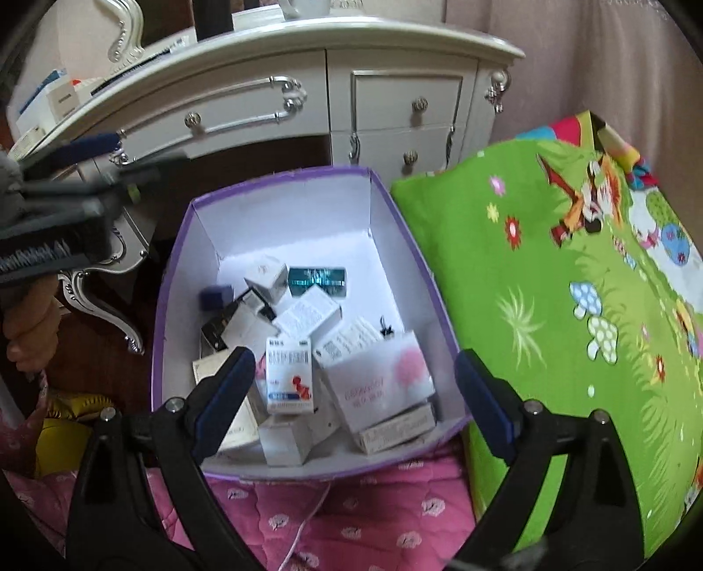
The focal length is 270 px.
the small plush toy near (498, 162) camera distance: not visible
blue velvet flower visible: no
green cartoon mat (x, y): (571, 286)
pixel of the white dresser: (273, 101)
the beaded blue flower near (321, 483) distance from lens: not in view
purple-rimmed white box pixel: (398, 215)
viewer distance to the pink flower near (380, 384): 22.7 centimeters
